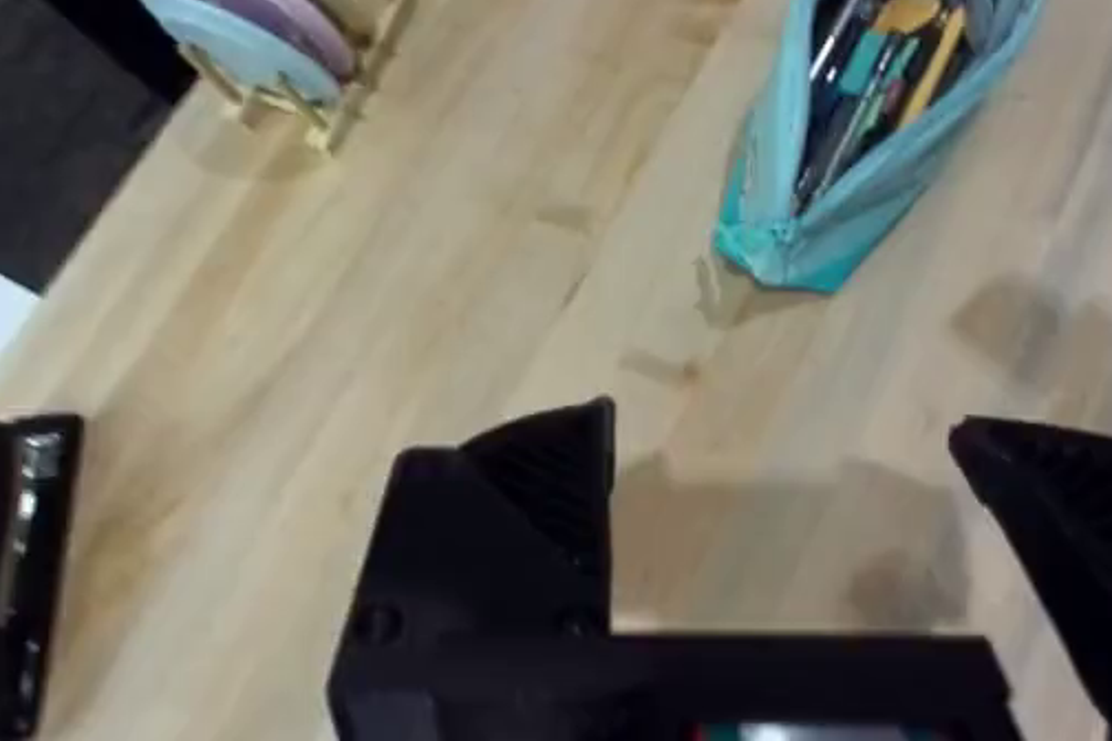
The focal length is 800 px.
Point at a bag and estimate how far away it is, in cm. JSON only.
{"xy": [790, 245], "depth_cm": 40.6}
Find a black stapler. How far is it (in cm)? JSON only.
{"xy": [3, 565], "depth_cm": 44.5}
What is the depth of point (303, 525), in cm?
46.1
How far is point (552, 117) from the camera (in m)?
0.511
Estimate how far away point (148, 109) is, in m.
1.707
